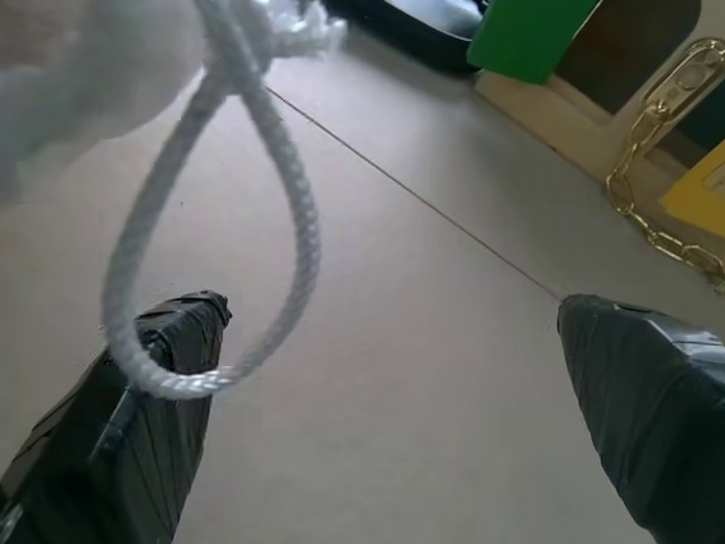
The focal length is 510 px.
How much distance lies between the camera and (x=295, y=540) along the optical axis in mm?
125

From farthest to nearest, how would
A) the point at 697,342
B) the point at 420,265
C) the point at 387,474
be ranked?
the point at 420,265 → the point at 387,474 → the point at 697,342

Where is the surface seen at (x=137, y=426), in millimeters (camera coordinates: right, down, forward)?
(-27, 19, 60)

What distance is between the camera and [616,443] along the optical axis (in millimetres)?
80

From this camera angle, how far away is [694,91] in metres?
0.26

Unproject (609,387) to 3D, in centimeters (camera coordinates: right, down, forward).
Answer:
(4.0, 1.9, 8.3)

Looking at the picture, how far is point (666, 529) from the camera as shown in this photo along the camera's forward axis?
6.9cm

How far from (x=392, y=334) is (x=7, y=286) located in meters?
0.12

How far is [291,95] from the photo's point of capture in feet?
0.78

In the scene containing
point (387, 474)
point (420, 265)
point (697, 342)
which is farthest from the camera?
point (420, 265)

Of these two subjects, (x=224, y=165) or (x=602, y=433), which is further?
(x=224, y=165)

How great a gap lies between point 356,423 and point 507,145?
0.716 ft

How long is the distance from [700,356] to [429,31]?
0.914ft

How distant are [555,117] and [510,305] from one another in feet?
0.50

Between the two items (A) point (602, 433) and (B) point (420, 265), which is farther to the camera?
(B) point (420, 265)

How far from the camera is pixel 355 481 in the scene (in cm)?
14.1

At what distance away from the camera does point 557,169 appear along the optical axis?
31.6cm

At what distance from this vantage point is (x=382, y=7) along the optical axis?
0.962ft

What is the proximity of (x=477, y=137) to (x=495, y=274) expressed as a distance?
10.7 cm

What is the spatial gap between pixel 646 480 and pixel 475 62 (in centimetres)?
26.5

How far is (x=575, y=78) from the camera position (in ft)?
0.95

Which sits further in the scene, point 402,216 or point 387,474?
point 402,216

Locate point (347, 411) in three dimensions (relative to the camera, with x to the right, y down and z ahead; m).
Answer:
(-0.004, 0.042, 0.153)
